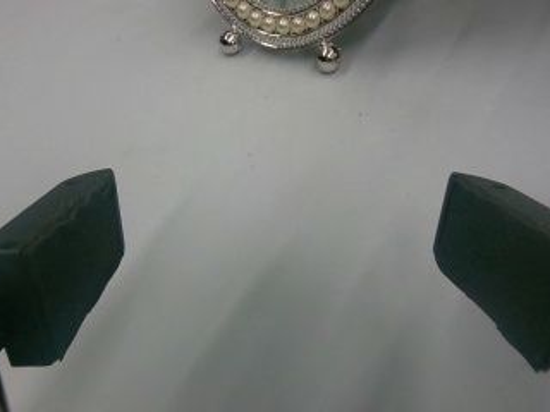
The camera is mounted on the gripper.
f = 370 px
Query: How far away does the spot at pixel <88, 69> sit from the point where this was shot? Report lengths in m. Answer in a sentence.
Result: Measured from the camera, the spot at pixel <88, 69> is 0.219 meters away.
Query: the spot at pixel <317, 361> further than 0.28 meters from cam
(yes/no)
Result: no
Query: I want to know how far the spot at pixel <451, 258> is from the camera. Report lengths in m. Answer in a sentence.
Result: Relative to the camera, the spot at pixel <451, 258> sits at a depth of 0.092 meters.
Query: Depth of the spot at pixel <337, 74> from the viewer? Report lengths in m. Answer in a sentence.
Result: Along the camera's viewing axis, the spot at pixel <337, 74> is 0.183 meters out.
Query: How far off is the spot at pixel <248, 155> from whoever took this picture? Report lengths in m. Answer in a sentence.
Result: From where the picture was taken, the spot at pixel <248, 155> is about 0.163 meters away.
